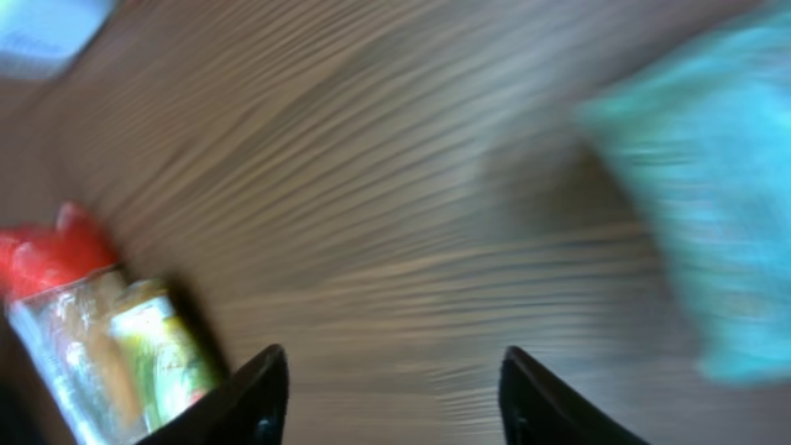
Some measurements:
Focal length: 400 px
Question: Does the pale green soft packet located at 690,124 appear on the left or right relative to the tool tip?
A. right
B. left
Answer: A

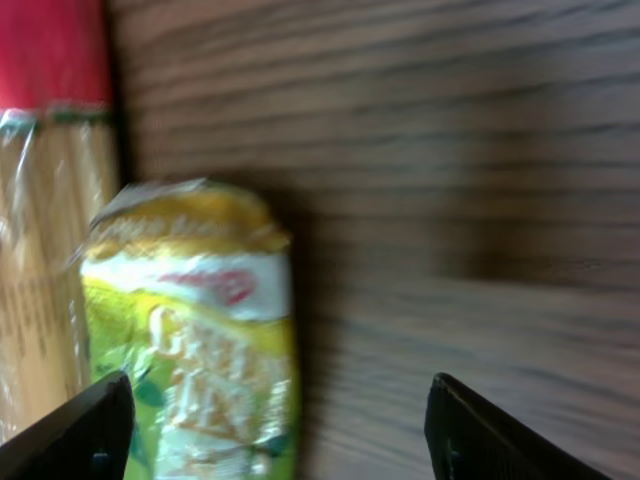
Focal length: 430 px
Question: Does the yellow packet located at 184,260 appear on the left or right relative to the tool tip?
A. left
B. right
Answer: A

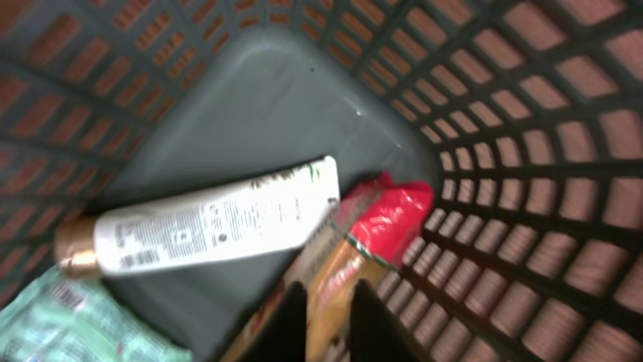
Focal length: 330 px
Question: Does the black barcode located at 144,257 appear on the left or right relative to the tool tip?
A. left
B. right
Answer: A

